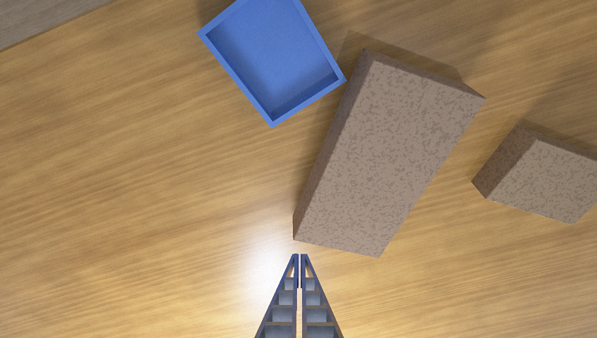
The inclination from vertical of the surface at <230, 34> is 90°.
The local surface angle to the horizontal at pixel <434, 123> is 0°.
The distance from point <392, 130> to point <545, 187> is 6.9 inches.
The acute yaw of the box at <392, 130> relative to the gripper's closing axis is 72°.
